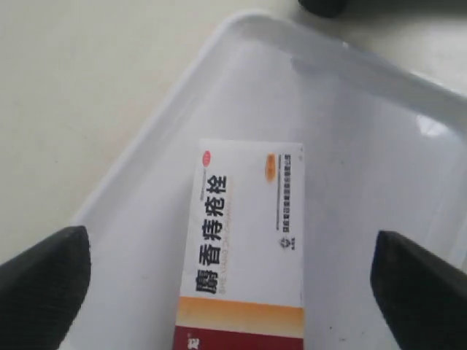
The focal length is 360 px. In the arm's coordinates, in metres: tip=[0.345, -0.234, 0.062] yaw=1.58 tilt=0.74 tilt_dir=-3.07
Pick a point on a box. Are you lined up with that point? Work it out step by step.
Box: pixel (241, 302)
Spot straight below the gripper: (241, 268)
Gap right in the picture ≈ 0.000 m
Gap up in the picture ≈ -0.015 m
Picture right, in the arm's axes = (cos(yaw), sin(yaw)) = (cos(1.58), sin(1.58)) = (-0.009, 1.000)
Picture up, in the arm's axes = (-sin(yaw), cos(yaw)) = (-1.000, -0.009)
Move = gap right × picture right + gap up × picture up = 0.000 × (-0.009, 1.000) + (-0.015) × (-1.000, -0.009) = (0.015, 0.000) m
New position = tip + move = (0.345, -0.234) + (0.015, 0.000) = (0.360, -0.234) m
Length of the move = √(0.015² + 0.000²) = 0.015 m
Lined up (within 0.02 m)? 0.015 < 0.02, so yes
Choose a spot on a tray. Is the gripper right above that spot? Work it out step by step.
Tray: pixel (380, 130)
Spot straight below the gripper: (241, 268)
Gap right in the picture ≈ 0.088 m
Gap up in the picture ≈ 0.088 m
Picture right, in the arm's axes = (cos(yaw), sin(yaw)) = (cos(1.58), sin(1.58)) = (-0.009, 1.000)
Picture up, in the arm's axes = (-sin(yaw), cos(yaw)) = (-1.000, -0.009)
Move = gap right × picture right + gap up × picture up = 0.088 × (-0.009, 1.000) + 0.088 × (-1.000, -0.009) = (-0.089, 0.087) m
New position = tip + move = (0.345, -0.234) + (-0.089, 0.087) = (0.256, -0.147) m
Length of the move = √((-0.089)² + 0.087²) = 0.124 m
Lined up (within 0.02 m)? 0.124 ≥ 0.02, so no
